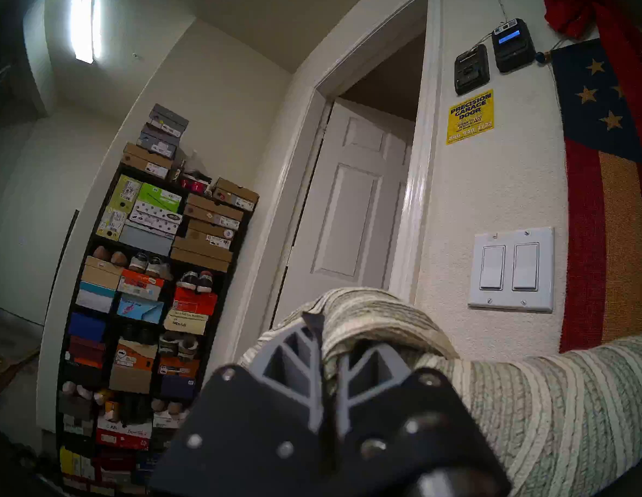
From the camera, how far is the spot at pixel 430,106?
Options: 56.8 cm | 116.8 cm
56.8 cm
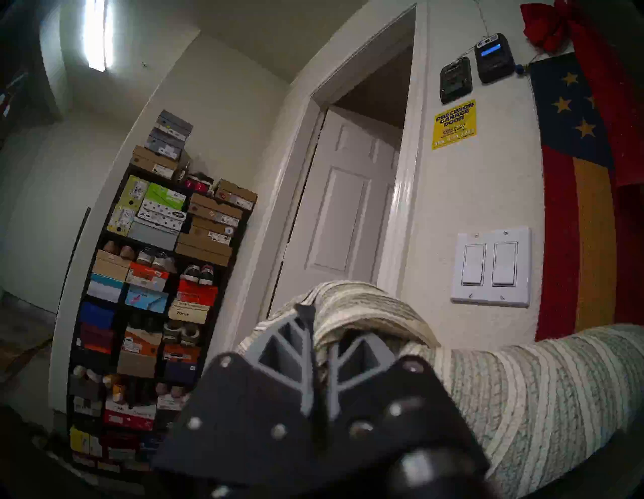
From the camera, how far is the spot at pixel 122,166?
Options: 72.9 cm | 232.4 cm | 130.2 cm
130.2 cm
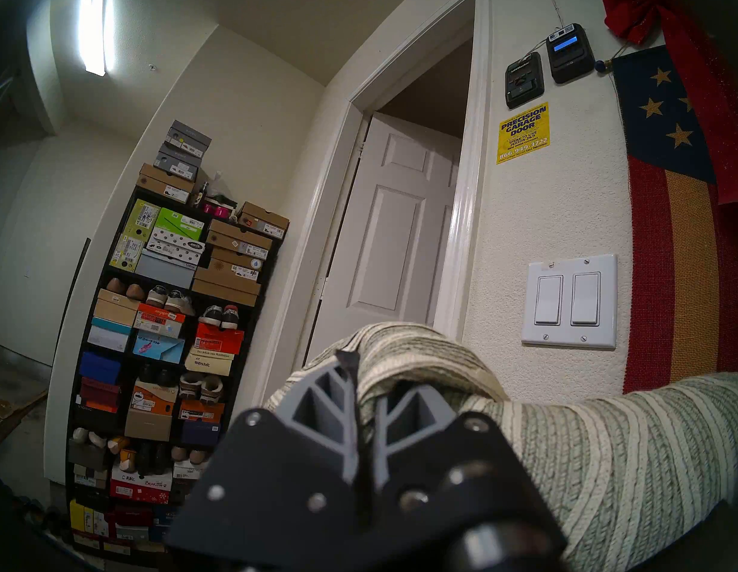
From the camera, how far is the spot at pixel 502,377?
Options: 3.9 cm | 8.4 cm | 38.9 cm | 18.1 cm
38.9 cm
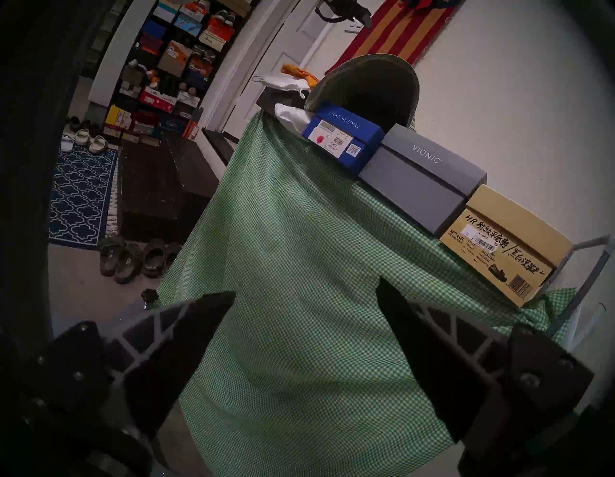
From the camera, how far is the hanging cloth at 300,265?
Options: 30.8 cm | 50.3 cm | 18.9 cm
50.3 cm
